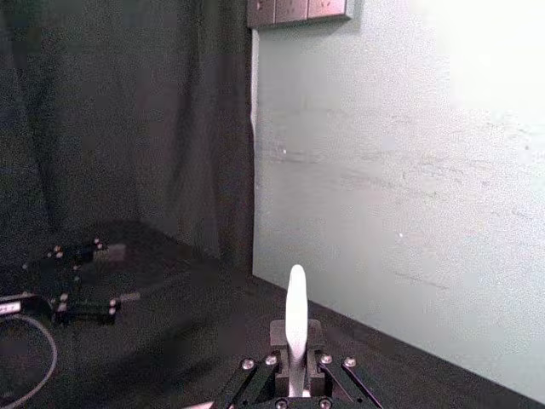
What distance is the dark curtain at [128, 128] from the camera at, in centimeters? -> 76.7 centimeters.
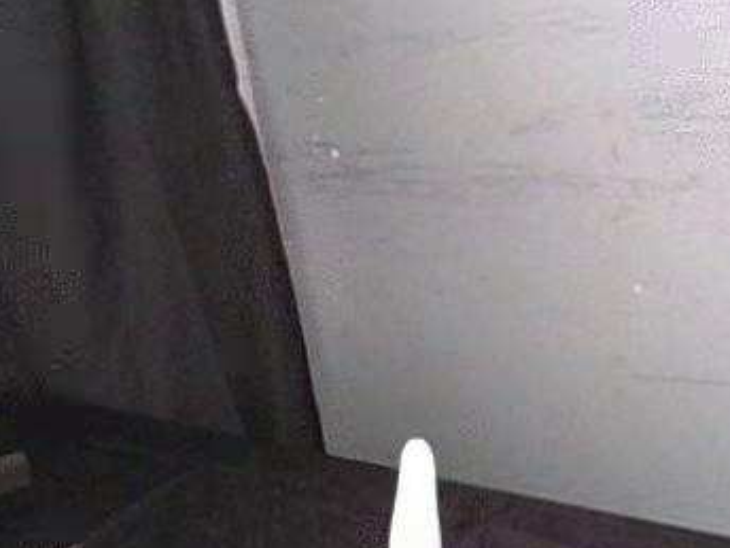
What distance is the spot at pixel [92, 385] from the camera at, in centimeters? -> 93.2 centimeters.
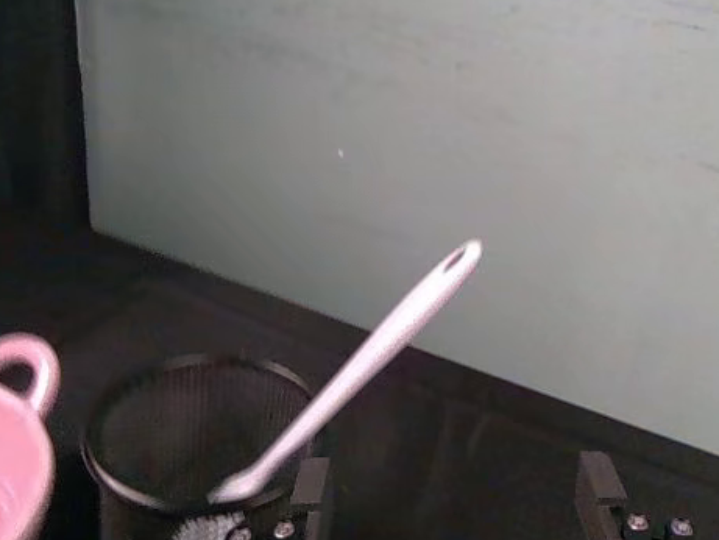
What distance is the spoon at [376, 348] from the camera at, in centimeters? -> 23.8 centimeters.
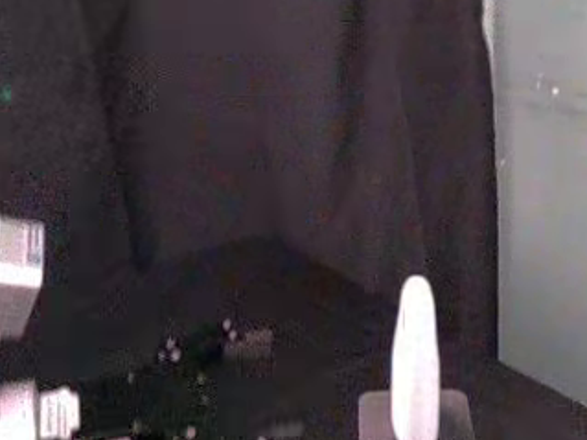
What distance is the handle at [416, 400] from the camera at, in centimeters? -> 14.6 centimeters.
